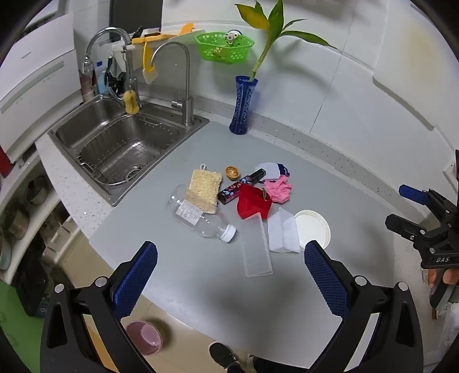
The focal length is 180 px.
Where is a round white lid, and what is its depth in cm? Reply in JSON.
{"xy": [230, 231], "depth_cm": 29.9}
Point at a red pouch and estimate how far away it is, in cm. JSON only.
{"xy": [251, 202], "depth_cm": 32.3}
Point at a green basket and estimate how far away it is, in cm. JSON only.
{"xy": [214, 48], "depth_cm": 32.0}
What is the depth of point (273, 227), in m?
0.312
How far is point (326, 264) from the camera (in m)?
0.077
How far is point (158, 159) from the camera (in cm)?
41.4
